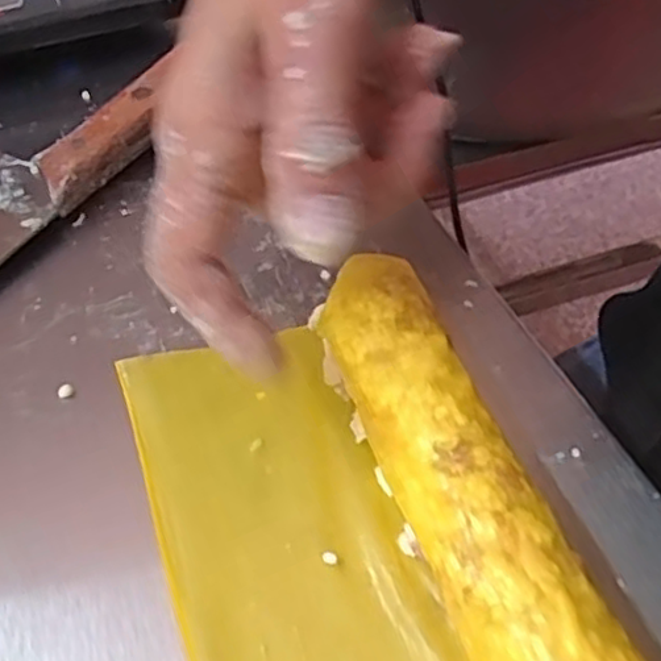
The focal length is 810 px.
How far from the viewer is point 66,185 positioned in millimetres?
325

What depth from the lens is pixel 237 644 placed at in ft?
0.740

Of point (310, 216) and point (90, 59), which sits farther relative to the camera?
point (90, 59)

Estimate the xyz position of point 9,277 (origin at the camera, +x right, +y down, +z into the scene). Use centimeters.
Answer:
(-12.9, -2.1, 31.0)

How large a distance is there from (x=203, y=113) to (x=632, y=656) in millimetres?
167

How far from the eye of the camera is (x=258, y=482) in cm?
25.9

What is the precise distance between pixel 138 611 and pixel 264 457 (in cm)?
6.1

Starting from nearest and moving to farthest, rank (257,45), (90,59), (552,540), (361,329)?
1. (257,45)
2. (552,540)
3. (361,329)
4. (90,59)

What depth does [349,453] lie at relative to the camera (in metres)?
0.269

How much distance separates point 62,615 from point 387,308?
0.448ft

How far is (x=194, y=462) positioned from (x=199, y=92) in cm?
11.8

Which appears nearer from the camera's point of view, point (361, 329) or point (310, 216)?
point (310, 216)

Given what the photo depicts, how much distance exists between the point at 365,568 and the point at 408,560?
0.043 feet

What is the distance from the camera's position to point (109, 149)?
338 mm

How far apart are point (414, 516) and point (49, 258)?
7.07 inches

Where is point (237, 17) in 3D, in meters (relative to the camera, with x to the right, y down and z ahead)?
(-0.024, -0.080, 0.198)

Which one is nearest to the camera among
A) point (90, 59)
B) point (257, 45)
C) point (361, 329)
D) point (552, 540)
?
point (257, 45)

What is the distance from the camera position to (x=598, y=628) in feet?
0.693

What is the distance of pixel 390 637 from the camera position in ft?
0.764

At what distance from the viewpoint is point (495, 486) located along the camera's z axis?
23.0 centimetres

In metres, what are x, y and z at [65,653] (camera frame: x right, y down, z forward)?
(-0.073, 0.088, 0.222)

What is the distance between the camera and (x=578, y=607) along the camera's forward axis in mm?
213

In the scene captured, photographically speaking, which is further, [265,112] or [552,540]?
[552,540]
